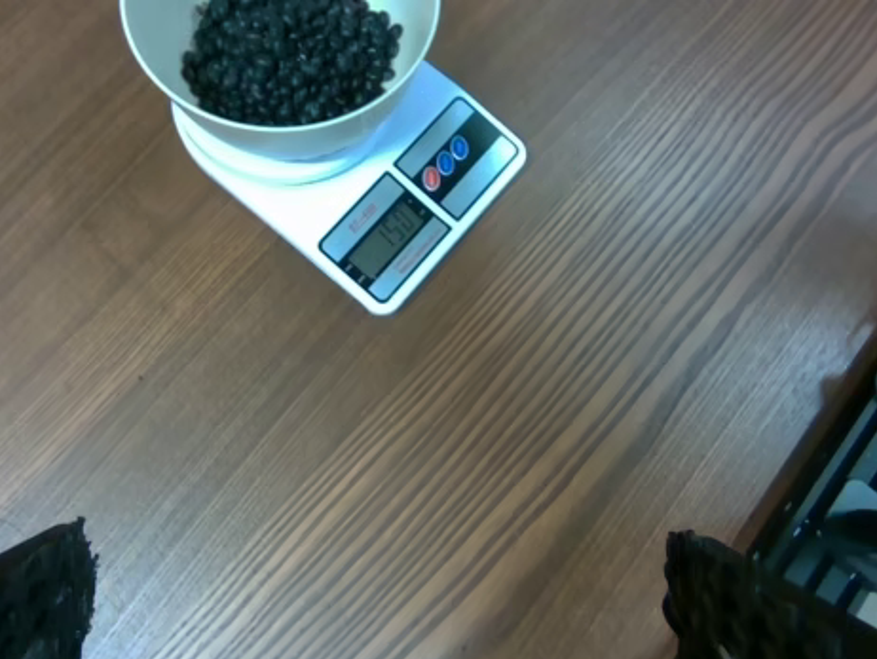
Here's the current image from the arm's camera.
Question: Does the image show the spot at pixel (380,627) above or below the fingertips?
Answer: below

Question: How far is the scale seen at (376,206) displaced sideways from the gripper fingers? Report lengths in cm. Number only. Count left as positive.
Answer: +1.0

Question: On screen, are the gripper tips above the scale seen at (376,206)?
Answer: no

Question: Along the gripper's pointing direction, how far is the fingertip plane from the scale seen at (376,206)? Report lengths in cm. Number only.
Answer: 31.3

